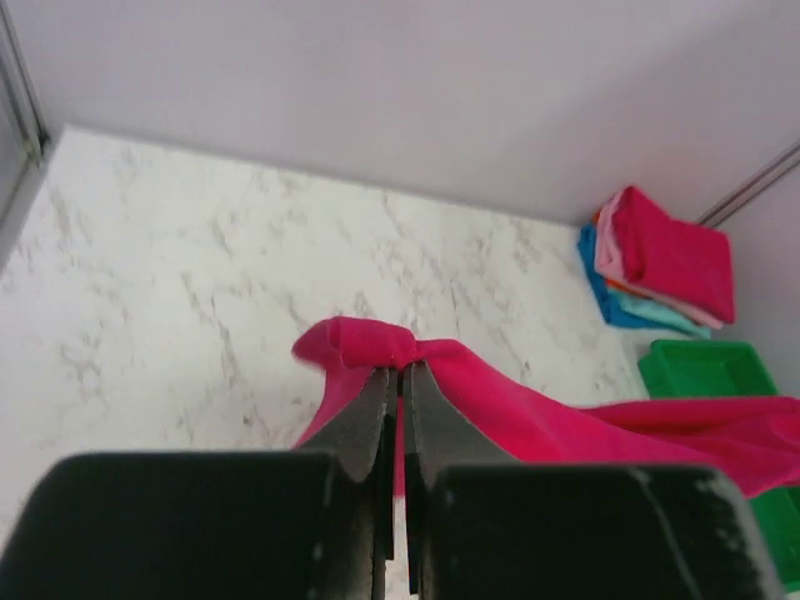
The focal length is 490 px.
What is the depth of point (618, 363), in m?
0.83
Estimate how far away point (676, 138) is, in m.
0.82
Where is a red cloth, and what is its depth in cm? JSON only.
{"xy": [679, 259], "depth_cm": 83.2}
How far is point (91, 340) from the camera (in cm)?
55.8
